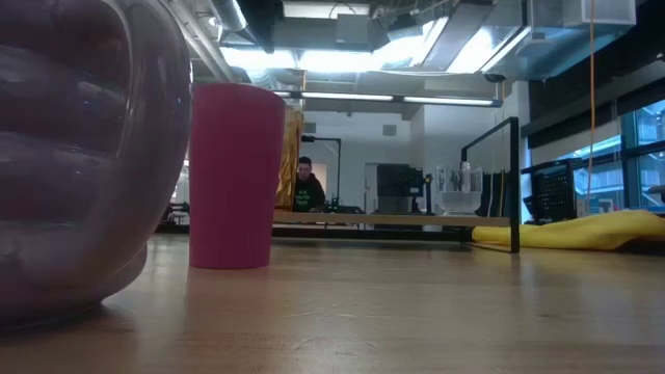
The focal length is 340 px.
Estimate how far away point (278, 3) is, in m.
0.474
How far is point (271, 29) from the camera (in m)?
0.464
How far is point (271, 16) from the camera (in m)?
0.466
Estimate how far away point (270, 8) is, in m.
0.467
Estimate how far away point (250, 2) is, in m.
0.431
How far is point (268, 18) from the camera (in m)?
0.435
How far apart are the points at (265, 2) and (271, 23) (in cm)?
3.8
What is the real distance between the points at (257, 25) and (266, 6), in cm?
2.5
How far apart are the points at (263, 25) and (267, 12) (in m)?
0.016
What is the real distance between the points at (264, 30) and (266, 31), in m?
0.003
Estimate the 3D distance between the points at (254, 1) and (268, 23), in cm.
3.1
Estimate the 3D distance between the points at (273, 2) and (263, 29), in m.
0.059
